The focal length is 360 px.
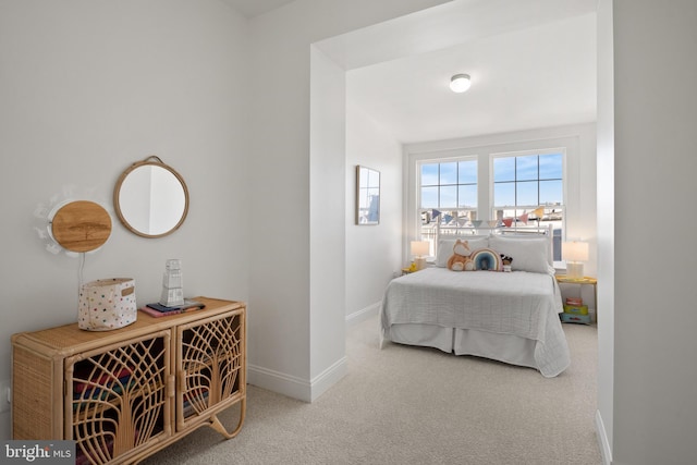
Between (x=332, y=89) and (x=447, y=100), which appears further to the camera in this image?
(x=447, y=100)

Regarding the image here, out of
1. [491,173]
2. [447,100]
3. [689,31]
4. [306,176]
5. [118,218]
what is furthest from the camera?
[491,173]

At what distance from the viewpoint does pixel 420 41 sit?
234 centimetres

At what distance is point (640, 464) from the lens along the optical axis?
152cm

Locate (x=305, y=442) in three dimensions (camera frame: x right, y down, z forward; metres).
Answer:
(-0.22, 1.10, 1.89)

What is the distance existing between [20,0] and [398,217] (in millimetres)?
4723

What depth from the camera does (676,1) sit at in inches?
57.4

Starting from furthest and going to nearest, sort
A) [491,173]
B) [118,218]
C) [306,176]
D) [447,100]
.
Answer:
[491,173]
[447,100]
[306,176]
[118,218]

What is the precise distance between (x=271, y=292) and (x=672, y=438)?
2.17 meters

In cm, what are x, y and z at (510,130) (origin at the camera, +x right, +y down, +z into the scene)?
(225, -142, 505)

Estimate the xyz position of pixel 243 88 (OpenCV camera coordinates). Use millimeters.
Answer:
(-744, -1018, 2570)

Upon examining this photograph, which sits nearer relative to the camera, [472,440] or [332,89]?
[472,440]

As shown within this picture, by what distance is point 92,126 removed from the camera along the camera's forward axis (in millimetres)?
1734

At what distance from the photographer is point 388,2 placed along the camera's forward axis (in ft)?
6.92

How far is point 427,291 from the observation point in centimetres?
333

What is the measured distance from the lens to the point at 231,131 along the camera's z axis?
248 cm

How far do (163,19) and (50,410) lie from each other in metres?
2.01

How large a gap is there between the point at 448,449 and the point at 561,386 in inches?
49.0

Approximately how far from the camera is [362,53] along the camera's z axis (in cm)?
251

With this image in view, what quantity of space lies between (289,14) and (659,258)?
2490mm

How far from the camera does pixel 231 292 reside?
2482 mm

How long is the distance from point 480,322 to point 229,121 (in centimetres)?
254

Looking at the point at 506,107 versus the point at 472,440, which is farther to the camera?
the point at 506,107
